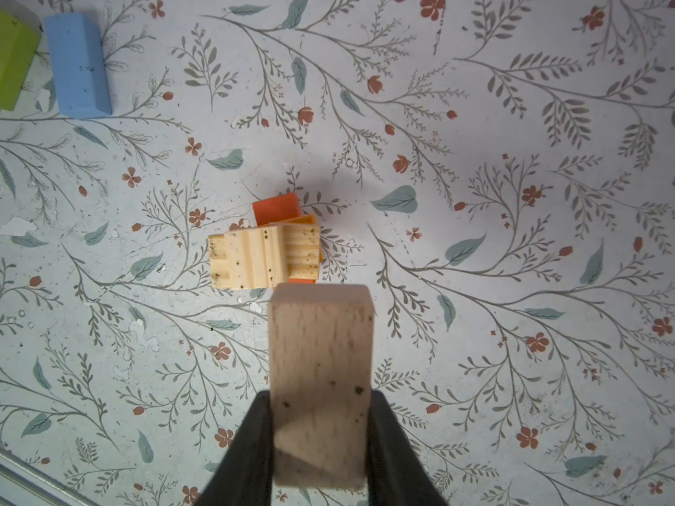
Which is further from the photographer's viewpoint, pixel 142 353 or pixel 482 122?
pixel 142 353

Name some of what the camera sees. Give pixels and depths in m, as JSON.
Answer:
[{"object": "tower", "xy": [264, 254], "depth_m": 0.144}, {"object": "plain tan block", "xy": [319, 350], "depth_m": 0.078}]

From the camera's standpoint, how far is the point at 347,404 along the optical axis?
8.1 centimetres

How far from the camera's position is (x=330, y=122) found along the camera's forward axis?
206mm

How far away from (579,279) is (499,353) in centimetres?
7.8

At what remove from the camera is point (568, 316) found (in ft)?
0.750

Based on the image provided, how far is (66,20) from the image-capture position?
18.2 cm

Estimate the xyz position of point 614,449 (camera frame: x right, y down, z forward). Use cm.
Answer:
(22.1, 14.7, 24.4)

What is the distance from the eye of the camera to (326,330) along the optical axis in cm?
7.7

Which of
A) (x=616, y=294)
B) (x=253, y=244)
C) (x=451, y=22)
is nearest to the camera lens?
(x=253, y=244)

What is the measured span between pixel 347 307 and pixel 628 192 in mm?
255

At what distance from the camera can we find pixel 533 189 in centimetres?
21.5

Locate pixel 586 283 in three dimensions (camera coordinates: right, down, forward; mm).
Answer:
(186, 22, 225)

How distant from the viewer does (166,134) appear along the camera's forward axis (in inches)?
8.11

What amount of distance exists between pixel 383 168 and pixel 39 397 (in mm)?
347

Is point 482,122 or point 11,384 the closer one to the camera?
point 482,122

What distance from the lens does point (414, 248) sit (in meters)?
0.220

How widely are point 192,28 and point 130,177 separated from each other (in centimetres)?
11.3
